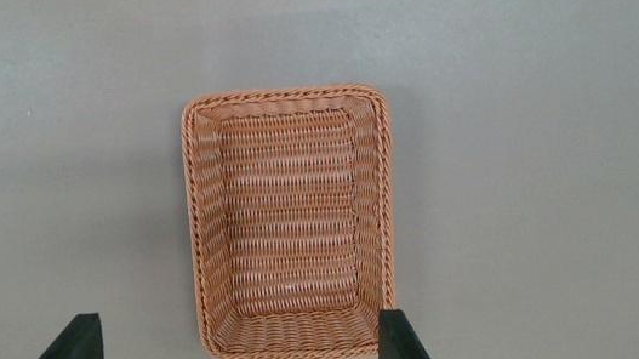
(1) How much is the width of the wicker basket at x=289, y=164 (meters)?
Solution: about 0.240 meters
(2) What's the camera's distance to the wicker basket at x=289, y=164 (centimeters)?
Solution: about 60.2 centimeters
